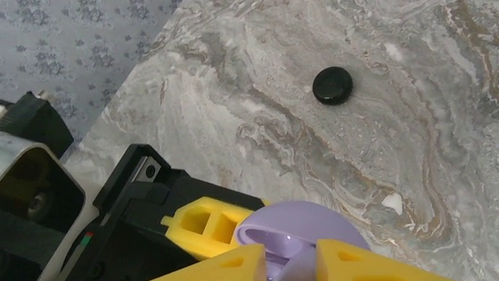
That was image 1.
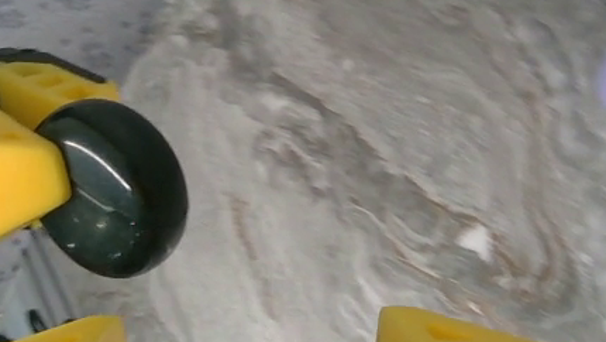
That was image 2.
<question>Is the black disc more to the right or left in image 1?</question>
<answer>Right</answer>
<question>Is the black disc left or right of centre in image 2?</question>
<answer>Left</answer>
